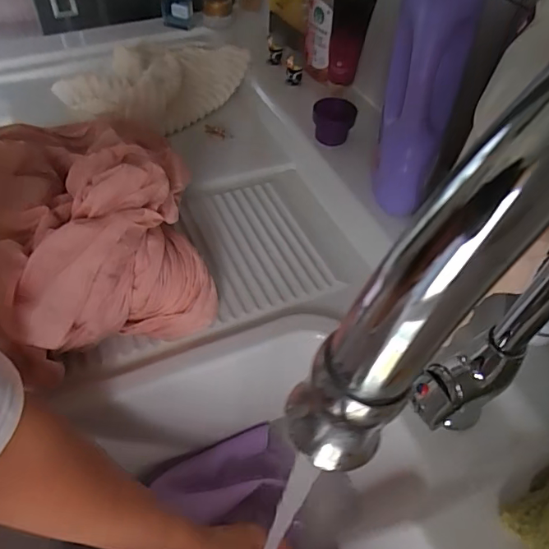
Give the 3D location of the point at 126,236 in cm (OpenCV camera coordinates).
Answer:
(-12.6, -3.2, 39.2)

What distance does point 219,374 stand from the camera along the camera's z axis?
1.576 feet

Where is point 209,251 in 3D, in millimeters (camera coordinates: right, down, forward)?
(-80, -28, 572)

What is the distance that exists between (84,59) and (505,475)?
844mm

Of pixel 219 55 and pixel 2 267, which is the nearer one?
pixel 2 267

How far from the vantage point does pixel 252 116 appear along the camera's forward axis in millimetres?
733

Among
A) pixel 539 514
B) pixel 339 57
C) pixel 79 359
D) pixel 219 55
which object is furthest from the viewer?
pixel 219 55

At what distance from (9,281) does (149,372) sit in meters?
0.153

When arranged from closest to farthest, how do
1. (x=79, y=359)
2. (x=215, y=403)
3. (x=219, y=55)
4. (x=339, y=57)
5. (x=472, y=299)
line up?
(x=472, y=299) < (x=79, y=359) < (x=215, y=403) < (x=339, y=57) < (x=219, y=55)

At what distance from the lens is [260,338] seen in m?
0.483

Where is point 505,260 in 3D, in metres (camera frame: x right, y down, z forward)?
(0.046, -0.003, 0.096)

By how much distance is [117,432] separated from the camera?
1.506 ft

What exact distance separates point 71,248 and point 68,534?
217 millimetres

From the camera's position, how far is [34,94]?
813 mm

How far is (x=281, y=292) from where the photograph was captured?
53.0 centimetres

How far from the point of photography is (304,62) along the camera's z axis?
0.744 m

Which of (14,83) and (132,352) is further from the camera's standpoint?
(14,83)

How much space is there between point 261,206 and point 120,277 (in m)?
0.261

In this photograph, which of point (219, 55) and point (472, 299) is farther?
point (219, 55)

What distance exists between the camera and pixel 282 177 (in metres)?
0.684

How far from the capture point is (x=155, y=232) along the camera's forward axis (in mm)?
439

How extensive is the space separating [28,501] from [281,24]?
76.3 cm

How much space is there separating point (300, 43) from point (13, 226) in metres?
0.558
